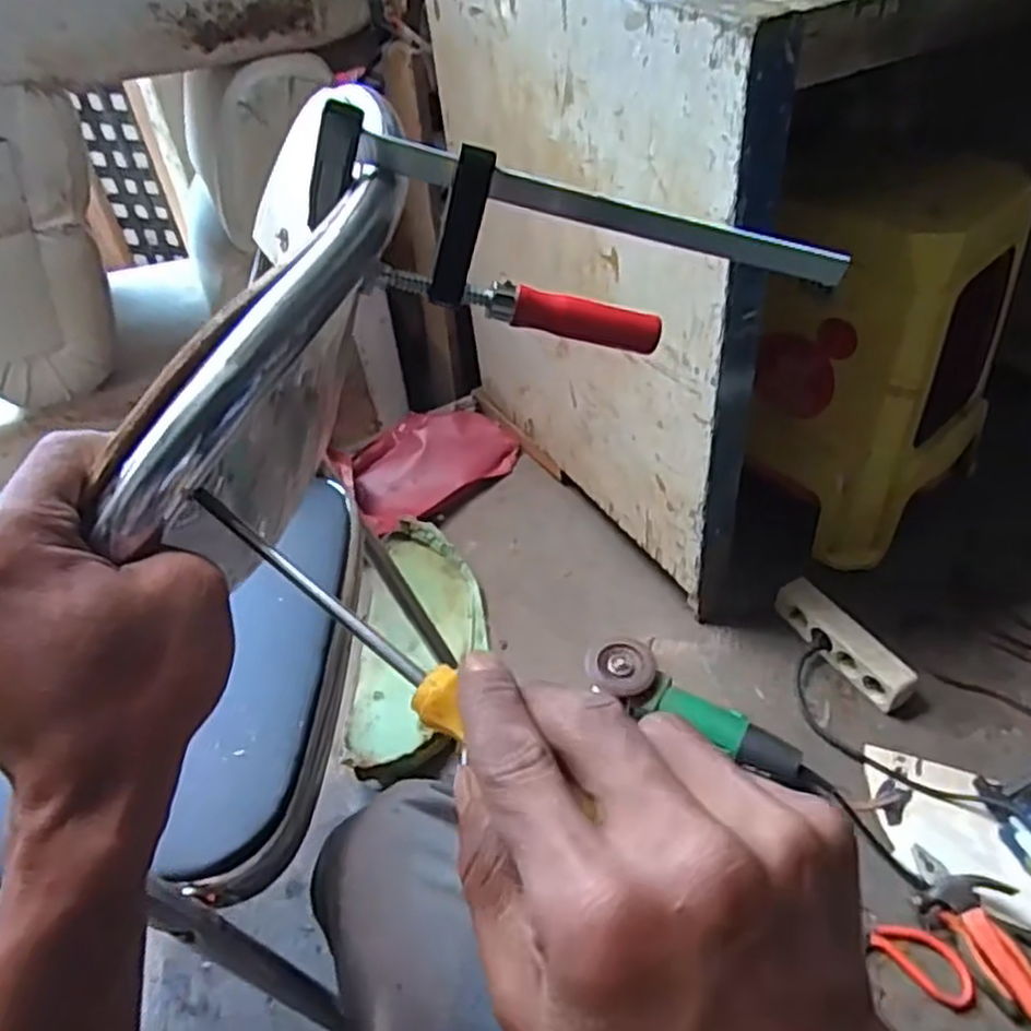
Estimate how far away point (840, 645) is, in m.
1.007
